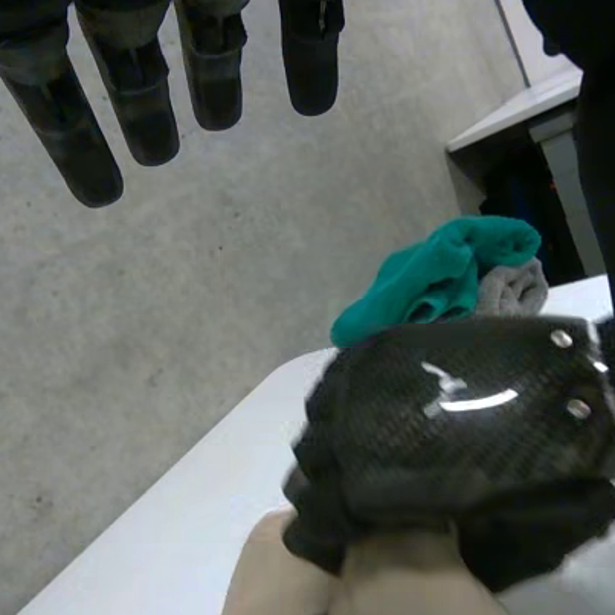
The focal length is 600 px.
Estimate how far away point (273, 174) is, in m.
1.078
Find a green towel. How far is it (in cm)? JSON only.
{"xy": [428, 281], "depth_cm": 58.1}
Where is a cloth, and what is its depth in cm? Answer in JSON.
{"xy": [513, 292], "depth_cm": 63.6}
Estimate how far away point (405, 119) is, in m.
1.545
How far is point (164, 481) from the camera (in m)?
0.748
